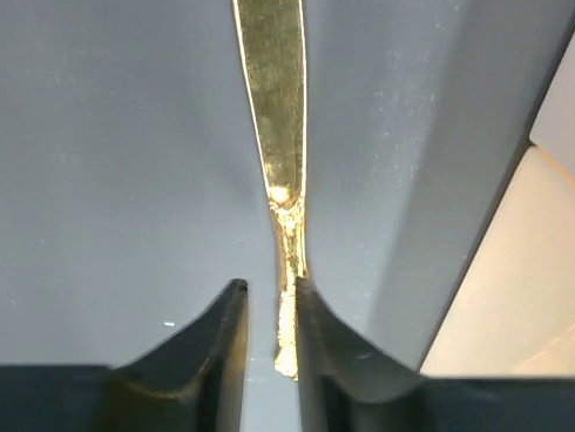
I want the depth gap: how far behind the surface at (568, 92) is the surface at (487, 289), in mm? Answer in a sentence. The surface at (487, 289) is more remote from the camera than the surface at (568, 92) by 38 mm.
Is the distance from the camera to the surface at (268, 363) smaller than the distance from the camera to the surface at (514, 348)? no
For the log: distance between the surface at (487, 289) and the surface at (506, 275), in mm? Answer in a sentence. A string stretched from the surface at (487, 289) to the surface at (506, 275) would measure 13 mm.
